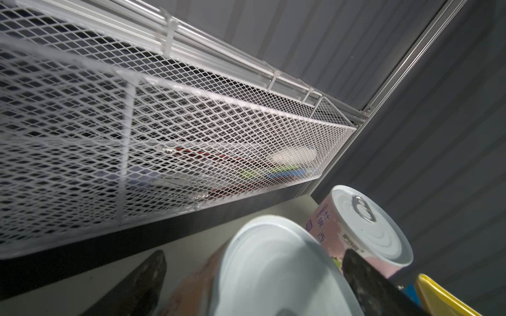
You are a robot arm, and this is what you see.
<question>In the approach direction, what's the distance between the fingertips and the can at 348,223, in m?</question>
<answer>Looking down the gripper's axis, the fingertips are behind the can at 348,223 by 0.046 m.</answer>
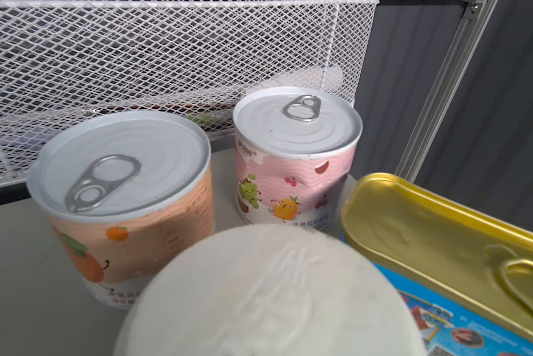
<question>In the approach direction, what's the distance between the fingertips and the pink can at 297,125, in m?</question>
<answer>Looking down the gripper's axis, the fingertips are behind the pink can at 297,125 by 0.102 m.</answer>
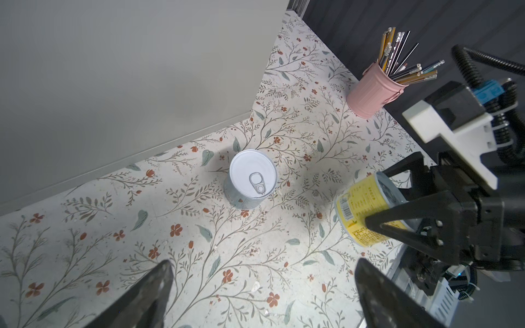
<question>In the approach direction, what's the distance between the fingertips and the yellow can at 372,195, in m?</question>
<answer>Looking down the gripper's axis, the fingertips are behind the yellow can at 372,195 by 0.114 m.</answer>
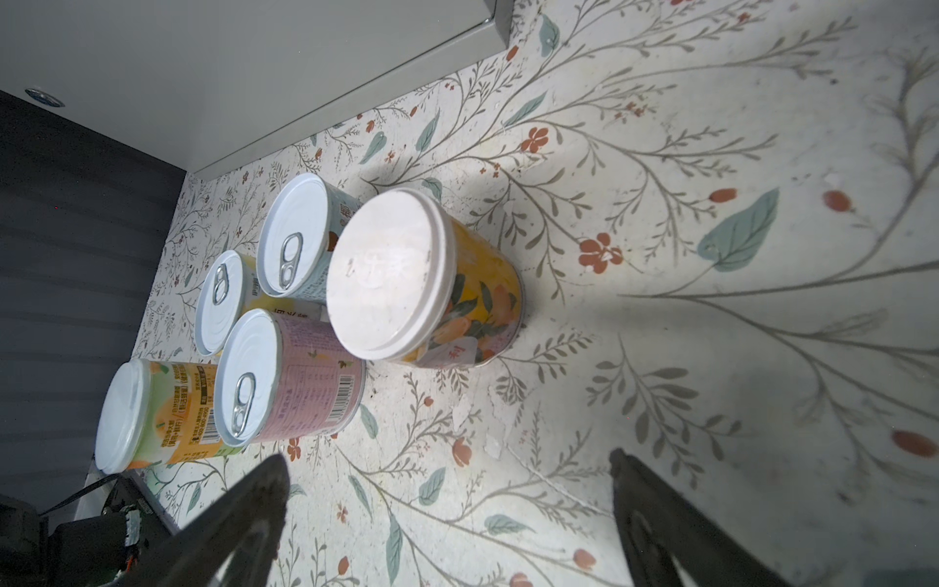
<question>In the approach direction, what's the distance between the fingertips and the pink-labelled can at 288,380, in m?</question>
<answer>Looking down the gripper's axis, the fingertips are behind the pink-labelled can at 288,380 by 0.080 m.</answer>
